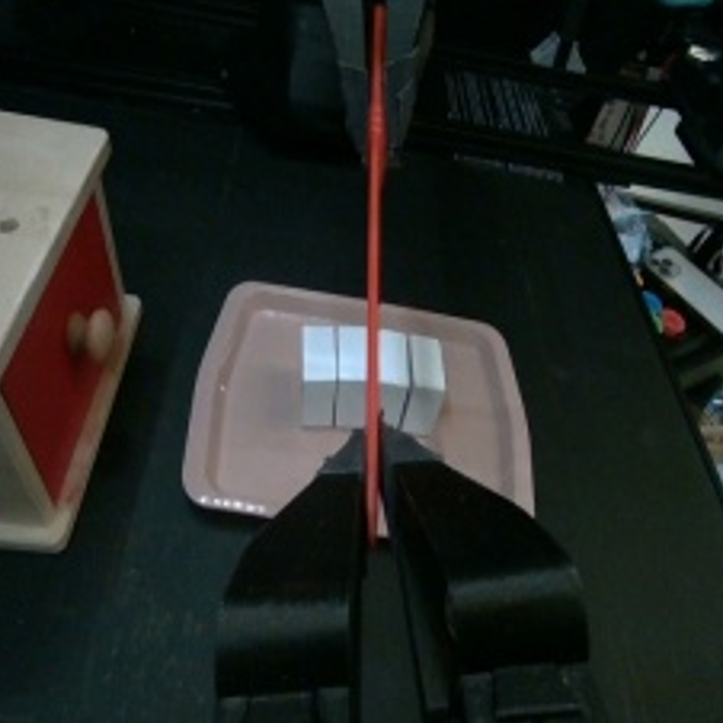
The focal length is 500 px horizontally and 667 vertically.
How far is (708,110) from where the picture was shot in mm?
650

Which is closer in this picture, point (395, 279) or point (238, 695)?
point (238, 695)

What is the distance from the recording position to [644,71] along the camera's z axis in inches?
34.06

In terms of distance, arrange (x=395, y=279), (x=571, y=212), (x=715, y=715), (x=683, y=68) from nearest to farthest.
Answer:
1. (x=715, y=715)
2. (x=395, y=279)
3. (x=571, y=212)
4. (x=683, y=68)

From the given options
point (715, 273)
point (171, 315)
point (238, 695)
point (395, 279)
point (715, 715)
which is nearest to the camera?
point (238, 695)

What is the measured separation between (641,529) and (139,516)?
330 millimetres

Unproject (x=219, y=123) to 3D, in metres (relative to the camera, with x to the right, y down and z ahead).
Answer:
(-0.150, -0.189, 0.530)

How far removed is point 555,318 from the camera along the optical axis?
44.9 centimetres

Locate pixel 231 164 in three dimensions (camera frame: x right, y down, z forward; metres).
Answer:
(-0.127, -0.145, 0.495)

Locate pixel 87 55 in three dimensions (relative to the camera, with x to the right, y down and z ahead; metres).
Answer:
(-0.310, -0.260, 0.569)

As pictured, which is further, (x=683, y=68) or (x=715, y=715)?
(x=683, y=68)

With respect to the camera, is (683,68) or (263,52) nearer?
(263,52)

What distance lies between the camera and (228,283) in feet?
1.340

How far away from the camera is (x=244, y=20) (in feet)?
2.194

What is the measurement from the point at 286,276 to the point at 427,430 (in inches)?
6.24

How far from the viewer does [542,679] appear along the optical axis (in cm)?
7.0

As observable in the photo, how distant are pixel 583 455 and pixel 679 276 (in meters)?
0.608

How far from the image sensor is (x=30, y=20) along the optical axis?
59.2cm

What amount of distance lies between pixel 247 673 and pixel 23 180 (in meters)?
0.272

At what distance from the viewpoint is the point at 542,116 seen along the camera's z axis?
2.263 ft

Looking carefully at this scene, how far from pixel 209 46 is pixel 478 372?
1.533ft

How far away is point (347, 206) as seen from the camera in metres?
0.485

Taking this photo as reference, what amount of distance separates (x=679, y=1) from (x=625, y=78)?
10.3 cm
